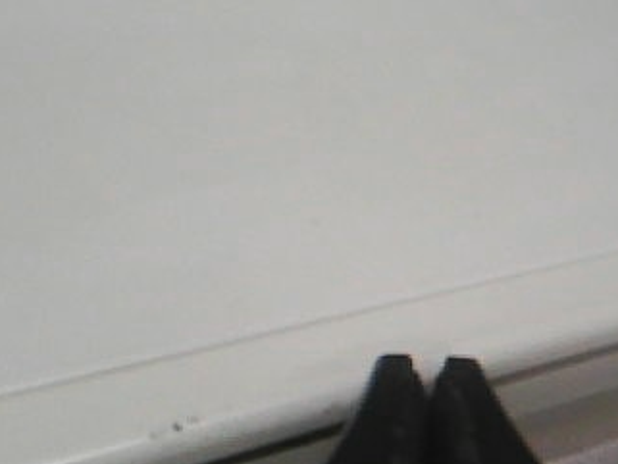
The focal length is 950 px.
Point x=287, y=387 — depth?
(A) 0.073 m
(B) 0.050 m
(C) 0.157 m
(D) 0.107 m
D
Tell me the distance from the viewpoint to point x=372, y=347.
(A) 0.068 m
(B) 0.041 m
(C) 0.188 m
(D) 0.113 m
D
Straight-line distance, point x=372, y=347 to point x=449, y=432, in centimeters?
2.1 cm
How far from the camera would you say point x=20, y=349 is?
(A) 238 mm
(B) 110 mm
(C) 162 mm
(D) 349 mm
B
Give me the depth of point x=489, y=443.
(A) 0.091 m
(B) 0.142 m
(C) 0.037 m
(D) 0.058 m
A
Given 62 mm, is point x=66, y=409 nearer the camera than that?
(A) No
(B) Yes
A
